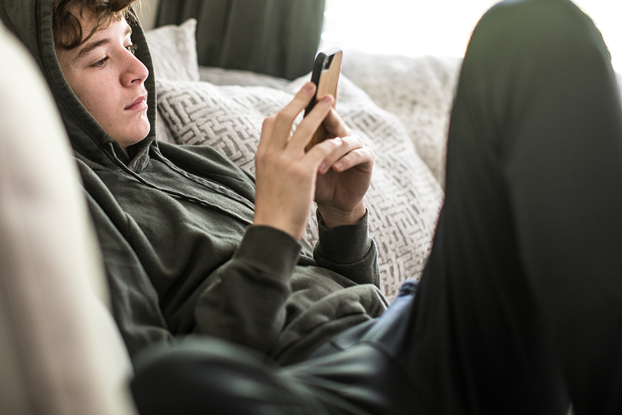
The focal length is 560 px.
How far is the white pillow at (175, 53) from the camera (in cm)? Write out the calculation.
Endpoints: (189, 18), (189, 81)
Physical size ≈ 18.9 cm
Size in pixels = 81 - 18 = 63 px
Distance = focal length * physical size / size in pixels = 560 * 18.9 / 63 = 168.0 cm
